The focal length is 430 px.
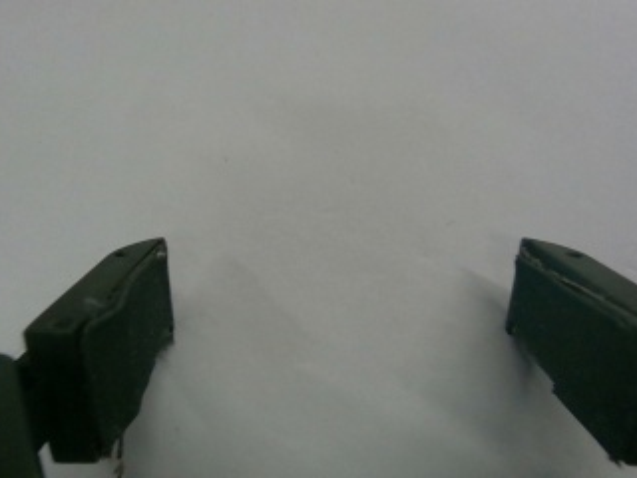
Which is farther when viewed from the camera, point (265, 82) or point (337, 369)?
point (265, 82)

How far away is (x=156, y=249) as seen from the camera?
88 millimetres

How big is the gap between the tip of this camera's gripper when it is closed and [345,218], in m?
0.021

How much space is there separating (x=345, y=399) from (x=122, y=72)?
13.2cm

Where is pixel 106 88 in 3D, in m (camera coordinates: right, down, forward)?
(-0.074, -0.052, 0.147)

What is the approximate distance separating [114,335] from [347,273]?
2.66 inches

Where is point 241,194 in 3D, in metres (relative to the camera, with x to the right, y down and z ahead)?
(-0.023, -0.014, 0.131)

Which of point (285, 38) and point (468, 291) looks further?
point (285, 38)

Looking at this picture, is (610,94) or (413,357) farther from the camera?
(610,94)

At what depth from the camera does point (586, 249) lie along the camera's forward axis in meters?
0.124

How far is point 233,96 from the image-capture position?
5.71 inches

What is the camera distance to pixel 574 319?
3.05 inches

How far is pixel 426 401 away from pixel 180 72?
13.1cm

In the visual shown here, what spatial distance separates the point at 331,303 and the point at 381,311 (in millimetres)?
13

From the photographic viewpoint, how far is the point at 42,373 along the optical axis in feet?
0.196

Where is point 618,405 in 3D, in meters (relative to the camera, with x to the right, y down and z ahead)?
(0.047, 0.026, 0.069)

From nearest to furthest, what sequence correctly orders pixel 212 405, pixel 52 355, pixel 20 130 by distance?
pixel 52 355 → pixel 212 405 → pixel 20 130

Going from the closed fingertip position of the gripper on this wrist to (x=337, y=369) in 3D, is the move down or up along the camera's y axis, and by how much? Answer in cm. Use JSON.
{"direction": "down", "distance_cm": 2.5}

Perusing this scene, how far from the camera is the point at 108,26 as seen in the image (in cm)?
16.2

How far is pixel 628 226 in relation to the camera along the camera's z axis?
5.02 inches

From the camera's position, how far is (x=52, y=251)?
0.393ft

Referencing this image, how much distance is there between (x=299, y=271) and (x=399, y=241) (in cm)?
3.0

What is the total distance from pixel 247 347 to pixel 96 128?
0.089 m

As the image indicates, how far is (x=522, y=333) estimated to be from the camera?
0.306 feet

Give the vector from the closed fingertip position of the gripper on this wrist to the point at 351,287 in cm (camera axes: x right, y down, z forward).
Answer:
(0.4, 0.5, 0.7)

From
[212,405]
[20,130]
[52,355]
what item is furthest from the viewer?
[20,130]

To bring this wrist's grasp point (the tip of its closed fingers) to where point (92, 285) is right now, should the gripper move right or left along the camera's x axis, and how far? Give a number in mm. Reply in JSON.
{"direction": "left", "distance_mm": 44}
